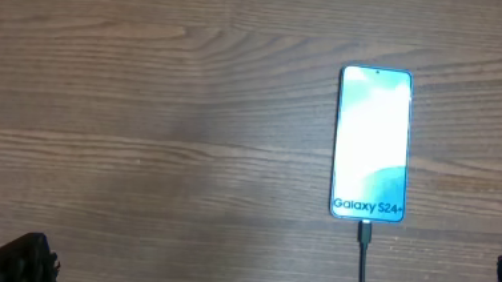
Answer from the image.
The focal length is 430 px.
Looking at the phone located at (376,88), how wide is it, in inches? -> Edge to edge, the phone located at (376,88) spans 3.0 in.
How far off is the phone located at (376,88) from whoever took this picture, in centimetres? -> The phone located at (376,88) is at a depth of 45.4 cm.
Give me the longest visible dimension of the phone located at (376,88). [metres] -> The real-world length of the phone located at (376,88) comes to approximately 0.155 m.
